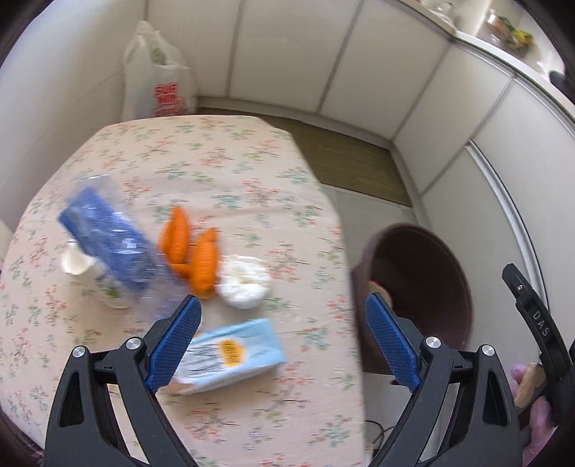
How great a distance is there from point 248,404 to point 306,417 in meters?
0.068

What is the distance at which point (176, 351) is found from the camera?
77mm

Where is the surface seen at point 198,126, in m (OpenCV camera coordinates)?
(-0.172, -0.226, 0.387)

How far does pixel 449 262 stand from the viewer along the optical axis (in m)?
0.330

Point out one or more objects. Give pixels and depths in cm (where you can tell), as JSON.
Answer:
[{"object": "light blue packet", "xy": [230, 356], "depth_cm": 18.3}, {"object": "brown bin", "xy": [427, 281], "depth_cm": 38.2}, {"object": "white plastic shopping bag", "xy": [159, 79], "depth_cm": 52.6}, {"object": "floral table", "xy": [173, 161], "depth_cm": 32.7}, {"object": "small white cup", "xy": [77, 260]}, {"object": "blue-labelled clear plastic wrapper", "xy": [107, 241]}]

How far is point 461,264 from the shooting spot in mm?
502

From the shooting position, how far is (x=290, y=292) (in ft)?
0.861

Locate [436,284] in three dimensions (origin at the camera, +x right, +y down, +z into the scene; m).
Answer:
(0.309, 0.094, 0.363)

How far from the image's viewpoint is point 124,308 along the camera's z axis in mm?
201

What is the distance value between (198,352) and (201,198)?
0.691 feet

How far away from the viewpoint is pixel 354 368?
22.7 cm

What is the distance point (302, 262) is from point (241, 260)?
0.081 metres

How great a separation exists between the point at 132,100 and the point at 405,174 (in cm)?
118.7

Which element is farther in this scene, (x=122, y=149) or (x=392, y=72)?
(x=392, y=72)

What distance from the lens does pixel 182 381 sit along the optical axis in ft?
0.499

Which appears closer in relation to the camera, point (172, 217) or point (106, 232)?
point (106, 232)

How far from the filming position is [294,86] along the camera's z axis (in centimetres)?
75.5

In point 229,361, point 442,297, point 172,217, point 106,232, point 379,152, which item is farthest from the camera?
point 379,152
